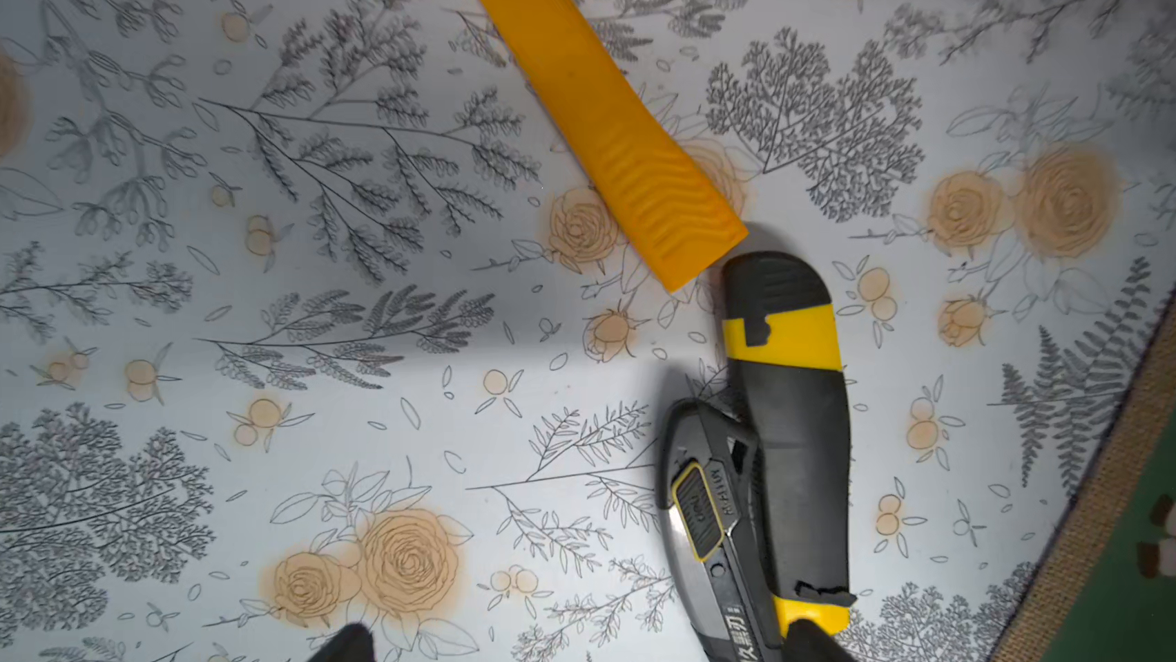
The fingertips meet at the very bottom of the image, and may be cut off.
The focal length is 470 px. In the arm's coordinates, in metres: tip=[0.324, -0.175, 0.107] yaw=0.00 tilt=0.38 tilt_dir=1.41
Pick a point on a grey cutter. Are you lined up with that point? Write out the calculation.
Grey cutter: pixel (719, 563)
Going straight down, the gripper lands at: (558, 490)
Error right in the picture ≈ 0.059 m
Error up in the picture ≈ -0.020 m
Picture right, in the arm's axes = (cos(yaw), sin(yaw)) = (cos(0.00), sin(0.00)) = (1.000, 0.000)
Picture up, in the arm's axes = (-sin(yaw), cos(yaw)) = (0.000, 1.000)
Move = error right × picture right + error up × picture up = 0.059 × (1.000, 0.000) + (-0.020) × (0.000, 1.000) = (0.059, -0.020) m
Target = tip + move = (0.324, -0.175) + (0.059, -0.020) = (0.383, -0.195) m
Distance to move = √(0.059² + (-0.020)²) = 0.062 m
Lined up (within 0.02 m)? 0.062 ≥ 0.02, so no
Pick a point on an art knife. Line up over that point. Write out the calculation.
Art knife: pixel (795, 434)
Going straight down, the gripper lands at: (558, 490)
Error right in the picture ≈ 0.085 m
Error up in the picture ≈ 0.025 m
Picture right, in the arm's axes = (cos(yaw), sin(yaw)) = (cos(0.00), sin(0.00)) = (1.000, 0.000)
Picture up, in the arm's axes = (-sin(yaw), cos(yaw)) = (0.000, 1.000)
Move = error right × picture right + error up × picture up = 0.085 × (1.000, 0.000) + 0.025 × (0.000, 1.000) = (0.085, 0.025) m
Target = tip + move = (0.324, -0.175) + (0.085, 0.025) = (0.409, -0.150) m
Distance to move = √(0.085² + 0.025²) = 0.089 m
Lined up before the move (within 0.02 m)? 0.089 ≥ 0.02, so no
